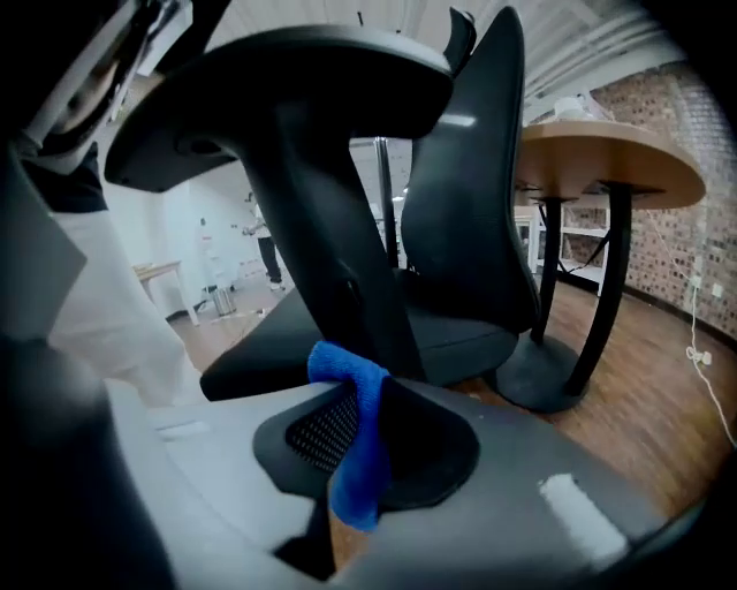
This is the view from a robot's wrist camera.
depth reading for the spot at pixel 319,363 (centimeters)	9.8
the spot at pixel 441,358 vs the cloth @ 359,444 closest	cloth @ 359,444
the spot at pixel 394,163 distance to camera (centimeters)	397.7
point-to-point distance the spot at pixel 350,416–the cloth @ 359,444 (centimeters)	2.5
the spot at pixel 378,395/the spot at pixel 271,403 farther from lens	spot at pixel 378,395
